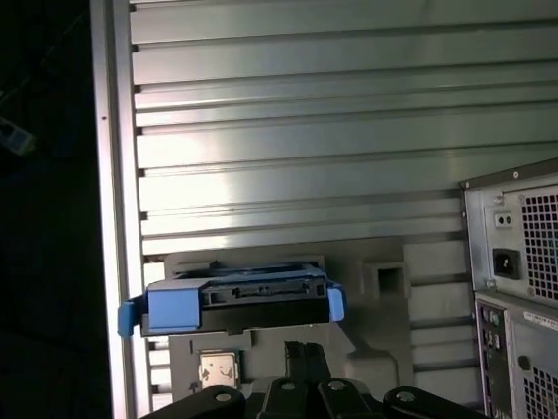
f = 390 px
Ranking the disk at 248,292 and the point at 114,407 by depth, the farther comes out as the point at 114,407.
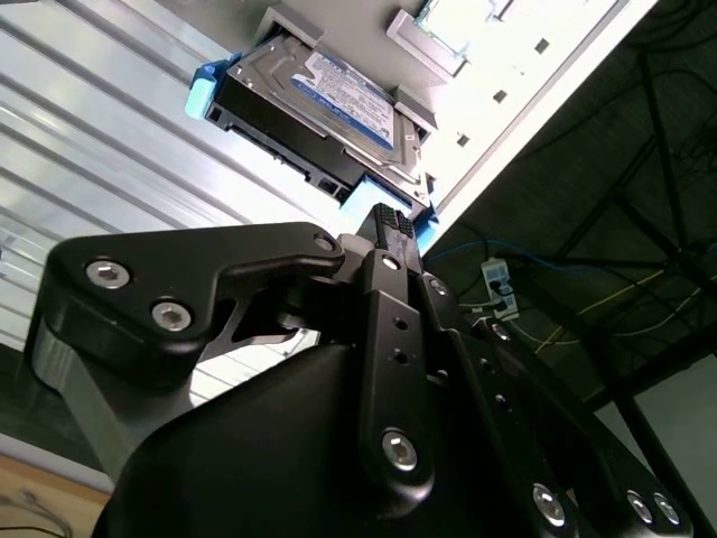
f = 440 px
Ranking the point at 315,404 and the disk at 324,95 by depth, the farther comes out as the disk at 324,95.
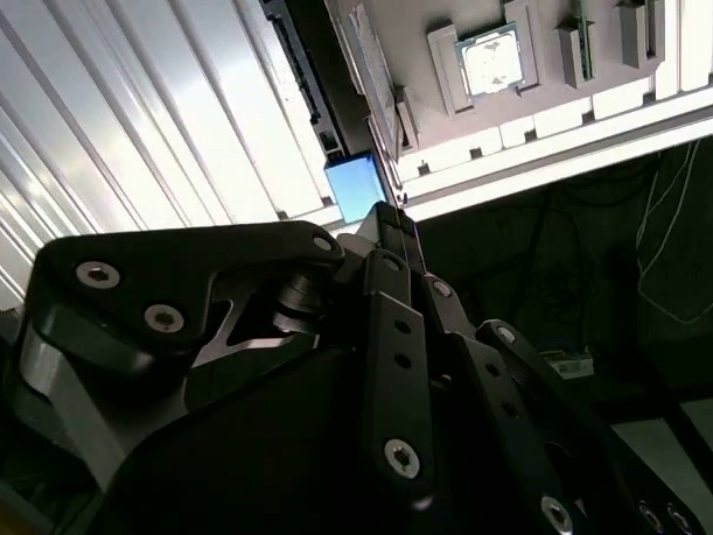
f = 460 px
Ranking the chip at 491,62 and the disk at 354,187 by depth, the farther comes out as the chip.
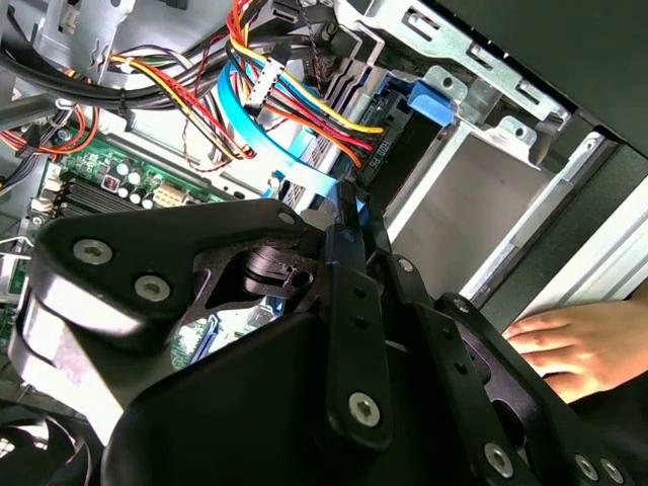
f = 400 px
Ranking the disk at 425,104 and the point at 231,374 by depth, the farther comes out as the disk at 425,104.
